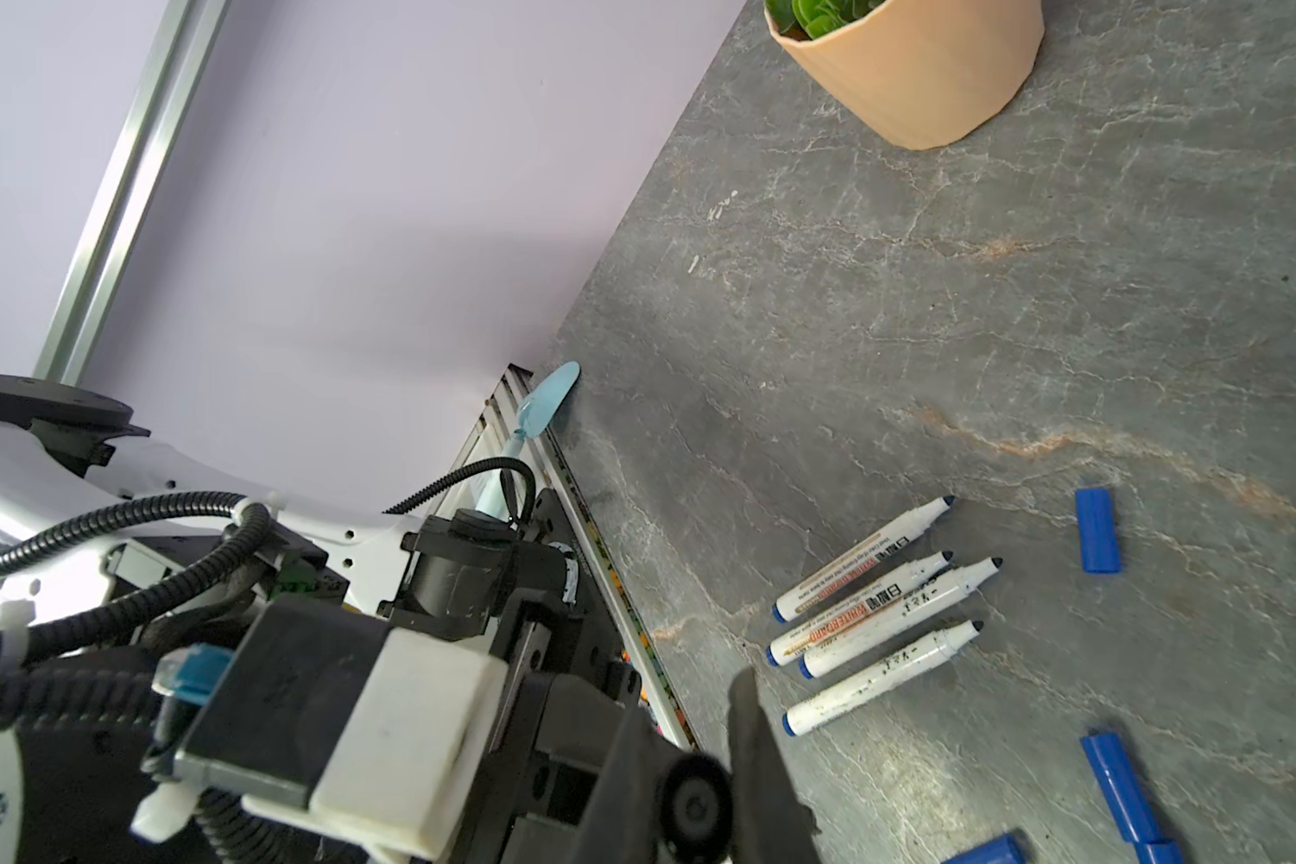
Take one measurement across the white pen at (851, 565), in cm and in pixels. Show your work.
True span ≈ 12.3 cm
Edge pixels: (776, 617), (952, 496)
Span in the image = √((952 − 776)² + (617 − 496)²) = 214 px
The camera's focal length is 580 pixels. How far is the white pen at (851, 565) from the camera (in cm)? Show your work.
Depth = focal length × true span / span in the image = 580 × 12.3 / 214 = 33.3 cm
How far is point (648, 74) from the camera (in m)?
0.631
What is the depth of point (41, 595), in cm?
27.3
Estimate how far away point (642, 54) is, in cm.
61.8
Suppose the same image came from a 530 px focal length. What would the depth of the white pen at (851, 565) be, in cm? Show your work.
Depth = focal length × true span / span in the image = 530 × 12.3 / 214 = 30.5 cm
